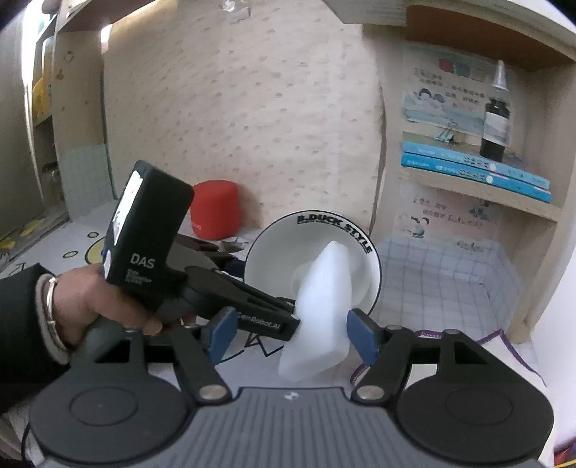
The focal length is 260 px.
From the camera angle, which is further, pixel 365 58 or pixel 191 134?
pixel 191 134

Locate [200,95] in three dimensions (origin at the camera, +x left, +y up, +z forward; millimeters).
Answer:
(131, 229, 329)

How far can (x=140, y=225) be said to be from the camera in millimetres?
128

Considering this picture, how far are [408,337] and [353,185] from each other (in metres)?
0.27

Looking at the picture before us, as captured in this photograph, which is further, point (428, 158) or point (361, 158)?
point (361, 158)

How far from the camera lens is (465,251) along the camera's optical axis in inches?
11.58

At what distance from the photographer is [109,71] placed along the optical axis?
0.35 meters

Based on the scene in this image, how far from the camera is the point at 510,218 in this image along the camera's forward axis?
9.15 inches

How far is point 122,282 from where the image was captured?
0.442 ft

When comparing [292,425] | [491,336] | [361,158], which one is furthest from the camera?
[361,158]

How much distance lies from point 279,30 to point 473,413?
1.246ft

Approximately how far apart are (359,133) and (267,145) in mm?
124

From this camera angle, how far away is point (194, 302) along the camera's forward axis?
158 millimetres

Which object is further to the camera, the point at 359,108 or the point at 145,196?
the point at 359,108

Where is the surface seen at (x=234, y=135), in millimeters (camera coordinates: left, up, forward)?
(79, 165, 350)

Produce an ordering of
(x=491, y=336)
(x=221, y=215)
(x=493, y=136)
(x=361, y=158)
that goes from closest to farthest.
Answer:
(x=493, y=136) → (x=491, y=336) → (x=361, y=158) → (x=221, y=215)

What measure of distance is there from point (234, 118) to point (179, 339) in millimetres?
335

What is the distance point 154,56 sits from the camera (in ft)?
1.02

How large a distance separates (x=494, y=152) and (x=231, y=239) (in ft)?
1.15

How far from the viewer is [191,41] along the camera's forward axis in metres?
0.28

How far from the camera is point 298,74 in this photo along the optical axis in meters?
0.28

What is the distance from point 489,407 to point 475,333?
251 millimetres

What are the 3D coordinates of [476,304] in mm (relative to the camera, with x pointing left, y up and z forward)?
(-231, -65, 267)
